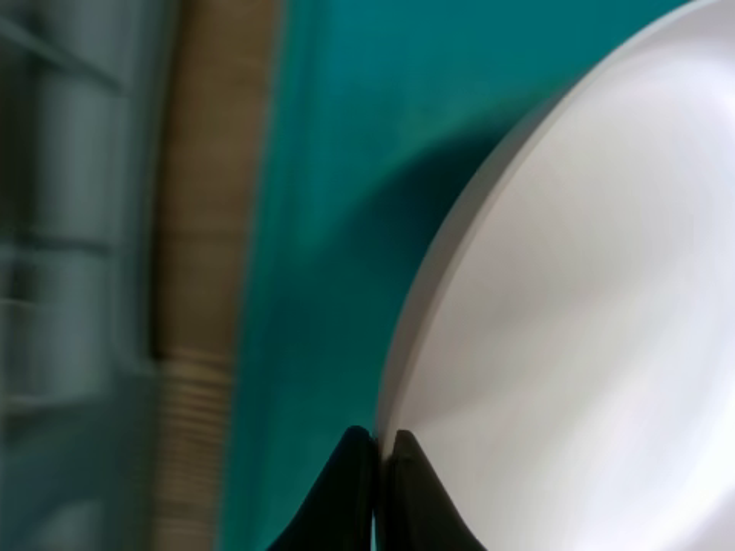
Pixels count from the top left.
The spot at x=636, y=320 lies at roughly 14.7 cm from the camera.
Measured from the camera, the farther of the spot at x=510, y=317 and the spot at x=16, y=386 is the spot at x=16, y=386.
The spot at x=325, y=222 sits 22.0 cm from the camera.
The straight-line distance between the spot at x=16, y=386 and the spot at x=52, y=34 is 15.7 cm.
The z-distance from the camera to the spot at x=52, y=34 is 21.6 cm.
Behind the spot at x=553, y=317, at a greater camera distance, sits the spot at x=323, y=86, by 8.0 cm.
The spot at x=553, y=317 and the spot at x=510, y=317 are 1.5 cm apart.
